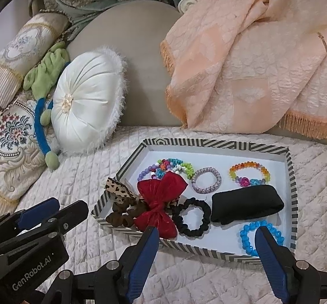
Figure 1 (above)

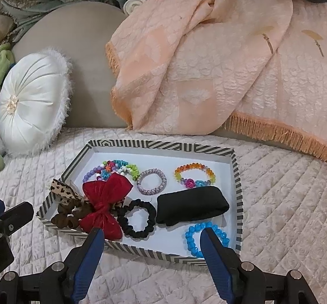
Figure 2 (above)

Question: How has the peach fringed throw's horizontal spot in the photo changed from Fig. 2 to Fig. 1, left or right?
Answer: Right

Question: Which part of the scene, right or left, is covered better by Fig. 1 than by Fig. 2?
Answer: Left

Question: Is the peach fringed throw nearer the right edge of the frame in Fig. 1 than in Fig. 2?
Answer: Yes

